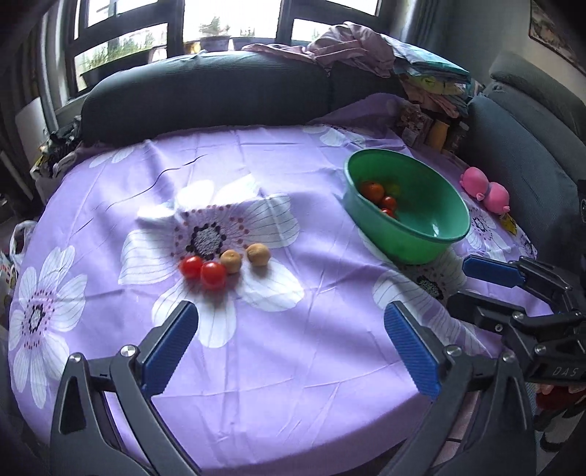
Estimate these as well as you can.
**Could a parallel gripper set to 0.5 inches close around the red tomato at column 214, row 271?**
No.

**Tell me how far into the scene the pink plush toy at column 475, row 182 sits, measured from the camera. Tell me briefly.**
I'd estimate 17.8 inches.

